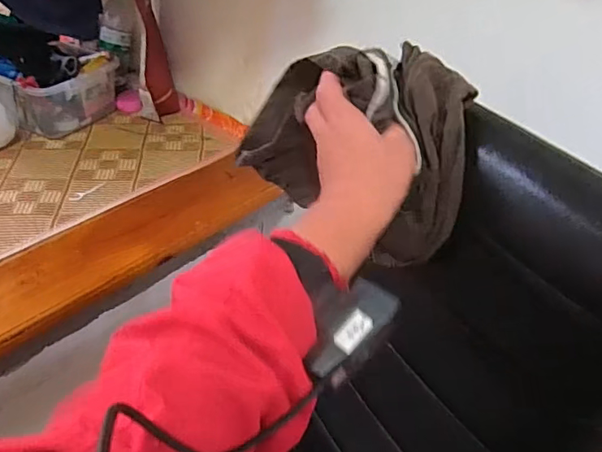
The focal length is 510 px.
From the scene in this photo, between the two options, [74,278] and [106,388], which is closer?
[106,388]

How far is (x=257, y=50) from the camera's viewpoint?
0.873 m

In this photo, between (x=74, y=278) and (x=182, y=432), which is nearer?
(x=182, y=432)

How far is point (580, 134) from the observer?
0.607 m

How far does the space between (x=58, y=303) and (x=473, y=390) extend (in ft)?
1.510

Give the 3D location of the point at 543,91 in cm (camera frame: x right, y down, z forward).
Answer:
(26.1, -14.4, 61.9)

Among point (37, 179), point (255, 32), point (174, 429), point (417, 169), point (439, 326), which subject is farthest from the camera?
point (255, 32)

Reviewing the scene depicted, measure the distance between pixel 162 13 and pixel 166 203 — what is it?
413 millimetres

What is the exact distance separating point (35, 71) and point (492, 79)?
732mm

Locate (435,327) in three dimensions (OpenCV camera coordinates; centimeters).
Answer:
(11.8, 9.2, 47.0)

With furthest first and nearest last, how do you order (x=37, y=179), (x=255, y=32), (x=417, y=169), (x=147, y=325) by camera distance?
1. (x=255, y=32)
2. (x=37, y=179)
3. (x=417, y=169)
4. (x=147, y=325)

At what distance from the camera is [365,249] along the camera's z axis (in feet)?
1.203

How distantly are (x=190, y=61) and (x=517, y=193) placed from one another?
0.743m

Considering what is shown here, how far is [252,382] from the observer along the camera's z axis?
27.3cm

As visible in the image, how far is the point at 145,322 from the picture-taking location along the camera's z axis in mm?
275

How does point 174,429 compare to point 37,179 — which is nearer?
point 174,429

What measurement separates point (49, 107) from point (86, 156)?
0.111m

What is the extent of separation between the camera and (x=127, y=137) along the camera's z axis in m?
0.904

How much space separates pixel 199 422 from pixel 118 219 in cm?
53.5

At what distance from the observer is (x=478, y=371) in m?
0.449

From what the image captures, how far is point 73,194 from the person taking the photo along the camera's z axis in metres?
0.756

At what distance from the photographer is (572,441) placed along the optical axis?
15.49 inches

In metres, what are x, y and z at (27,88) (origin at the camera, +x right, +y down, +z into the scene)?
(-0.465, -0.233, 0.824)
